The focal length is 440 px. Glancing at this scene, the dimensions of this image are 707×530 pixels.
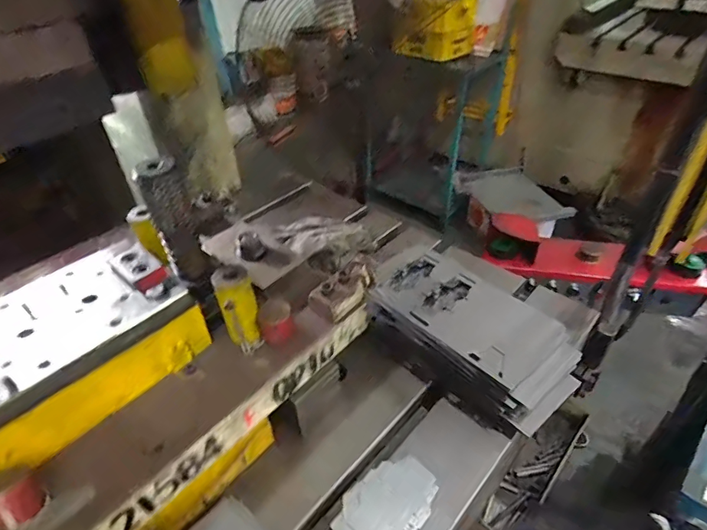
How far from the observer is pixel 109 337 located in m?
0.45

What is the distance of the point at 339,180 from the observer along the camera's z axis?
221.2cm

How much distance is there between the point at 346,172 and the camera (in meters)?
2.11

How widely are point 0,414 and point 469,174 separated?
2.75 meters

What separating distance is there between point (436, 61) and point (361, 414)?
2.20 metres

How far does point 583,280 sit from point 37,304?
1223 mm

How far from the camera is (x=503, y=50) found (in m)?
2.49

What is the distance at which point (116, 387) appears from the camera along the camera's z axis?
0.46 m

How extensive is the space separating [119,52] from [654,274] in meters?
1.22

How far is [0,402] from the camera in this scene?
385 mm

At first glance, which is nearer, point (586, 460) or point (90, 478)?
point (90, 478)

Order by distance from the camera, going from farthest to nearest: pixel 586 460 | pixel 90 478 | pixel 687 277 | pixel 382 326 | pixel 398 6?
1. pixel 398 6
2. pixel 586 460
3. pixel 687 277
4. pixel 382 326
5. pixel 90 478

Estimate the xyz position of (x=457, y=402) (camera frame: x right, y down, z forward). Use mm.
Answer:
(144, 190, 610)

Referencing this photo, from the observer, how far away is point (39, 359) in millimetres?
422

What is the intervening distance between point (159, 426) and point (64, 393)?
9.6 centimetres

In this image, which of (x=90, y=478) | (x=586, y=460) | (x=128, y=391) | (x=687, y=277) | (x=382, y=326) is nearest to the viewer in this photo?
(x=90, y=478)

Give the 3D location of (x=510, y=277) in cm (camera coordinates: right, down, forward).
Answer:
(30.8, 2.5, 86.4)

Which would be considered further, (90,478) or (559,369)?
(559,369)

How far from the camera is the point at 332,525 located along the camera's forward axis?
0.48 m

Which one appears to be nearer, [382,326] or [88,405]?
[88,405]

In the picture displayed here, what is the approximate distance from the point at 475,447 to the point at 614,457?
137.0 centimetres

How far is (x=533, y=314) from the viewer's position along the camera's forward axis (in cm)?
63.7

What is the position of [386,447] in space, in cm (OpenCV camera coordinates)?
(4.4, 24.1, 58.4)
